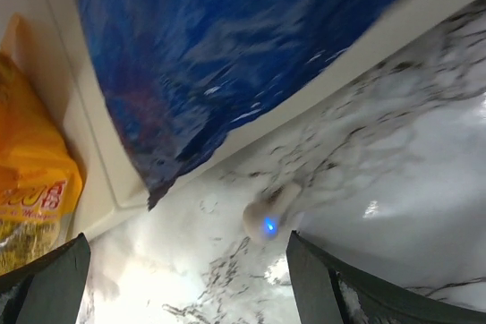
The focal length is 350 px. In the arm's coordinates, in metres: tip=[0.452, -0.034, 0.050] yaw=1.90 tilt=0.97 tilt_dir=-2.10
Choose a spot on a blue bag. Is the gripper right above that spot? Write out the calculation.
Blue bag: pixel (194, 59)
Where the gripper would land: (237, 229)
Offset right in the image ≈ 0.041 m, ignoring height (the point only appears left of the landing spot because of the viewpoint)
Offset up in the image ≈ 0.065 m
Image right, in the arm's axes = (cos(yaw), sin(yaw)) = (cos(1.90), sin(1.90)) = (-0.323, 0.946)
Image up, in the arm's axes = (-sin(yaw), cos(yaw)) = (-0.946, -0.323)
Move = offset right × image right + offset up × image up = 0.041 × (-0.323, 0.946) + 0.065 × (-0.946, -0.323) = (-0.075, 0.018) m
Target = tip + move = (0.452, -0.034) + (-0.075, 0.018) = (0.377, -0.016) m
Length of the move = √((-0.075)² + 0.018²) = 0.077 m
Lined up (within 0.02 m)? 0.077 ≥ 0.02, so no
